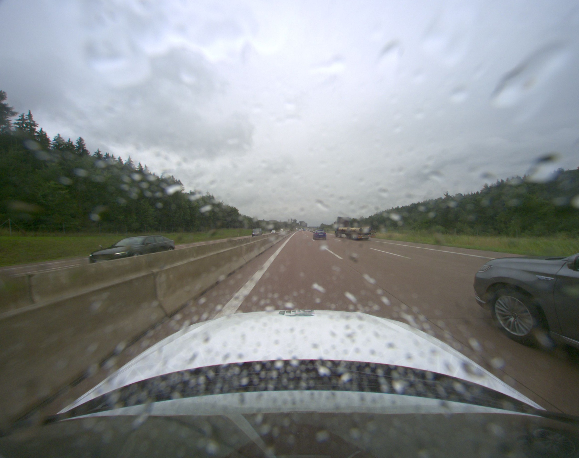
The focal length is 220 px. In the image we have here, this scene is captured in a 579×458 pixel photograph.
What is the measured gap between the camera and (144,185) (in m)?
51.3

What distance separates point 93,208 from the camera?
37.9 metres

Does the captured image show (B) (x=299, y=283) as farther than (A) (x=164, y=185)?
No

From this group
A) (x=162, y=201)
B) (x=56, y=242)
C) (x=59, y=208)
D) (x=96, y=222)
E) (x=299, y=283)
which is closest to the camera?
(x=299, y=283)

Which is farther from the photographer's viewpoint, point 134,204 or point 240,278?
point 134,204

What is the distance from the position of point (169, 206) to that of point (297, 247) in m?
51.4

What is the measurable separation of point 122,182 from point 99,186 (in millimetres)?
10700

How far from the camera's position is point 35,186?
2983 centimetres

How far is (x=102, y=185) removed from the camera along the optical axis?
4051 centimetres

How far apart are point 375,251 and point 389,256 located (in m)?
2.26

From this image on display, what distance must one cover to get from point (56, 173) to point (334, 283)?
5427 cm

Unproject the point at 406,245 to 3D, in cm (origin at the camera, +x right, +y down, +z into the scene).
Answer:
(1016, 155, 1956)

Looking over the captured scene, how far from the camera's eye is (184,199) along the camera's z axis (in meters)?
66.7

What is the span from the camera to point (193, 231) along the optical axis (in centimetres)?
6938

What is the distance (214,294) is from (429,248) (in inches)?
662

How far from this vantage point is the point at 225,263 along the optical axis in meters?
7.45

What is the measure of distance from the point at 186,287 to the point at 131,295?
1.52 m

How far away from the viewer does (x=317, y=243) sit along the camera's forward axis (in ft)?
77.8

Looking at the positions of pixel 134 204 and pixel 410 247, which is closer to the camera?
pixel 410 247

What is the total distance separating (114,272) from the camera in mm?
5547

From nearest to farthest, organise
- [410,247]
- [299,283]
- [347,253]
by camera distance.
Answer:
[299,283]
[347,253]
[410,247]

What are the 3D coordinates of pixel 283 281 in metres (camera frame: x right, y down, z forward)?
(-0.28, 1.55, 6.36)

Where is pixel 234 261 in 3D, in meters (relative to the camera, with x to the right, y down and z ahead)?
(-2.29, 1.27, 8.35)
